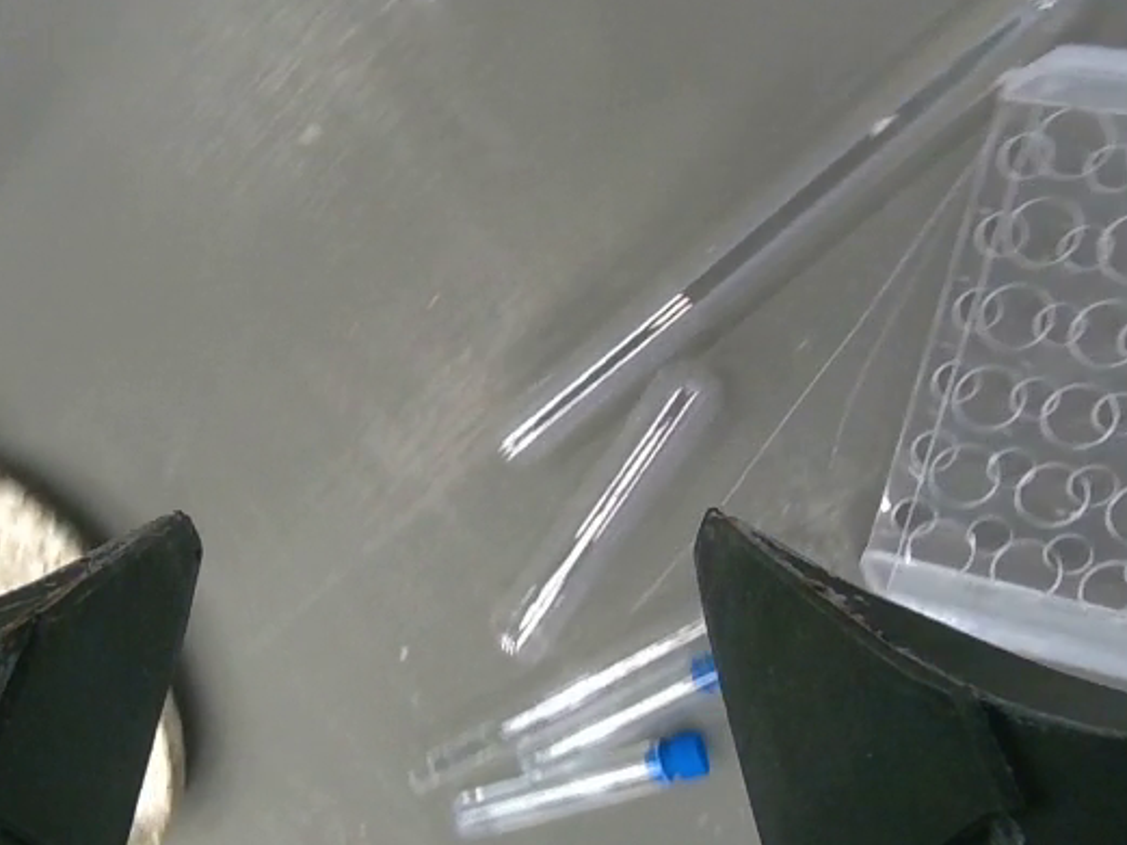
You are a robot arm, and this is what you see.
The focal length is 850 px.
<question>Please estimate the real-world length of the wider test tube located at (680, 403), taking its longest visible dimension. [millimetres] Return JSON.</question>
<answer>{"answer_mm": 109}</answer>
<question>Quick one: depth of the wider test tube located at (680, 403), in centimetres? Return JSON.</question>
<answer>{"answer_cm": 24.3}</answer>
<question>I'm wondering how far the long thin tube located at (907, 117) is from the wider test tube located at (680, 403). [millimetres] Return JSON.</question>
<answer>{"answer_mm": 93}</answer>
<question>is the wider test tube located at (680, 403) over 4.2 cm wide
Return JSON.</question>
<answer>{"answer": false}</answer>
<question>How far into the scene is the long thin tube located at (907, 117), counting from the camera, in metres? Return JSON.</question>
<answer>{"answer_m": 0.213}</answer>
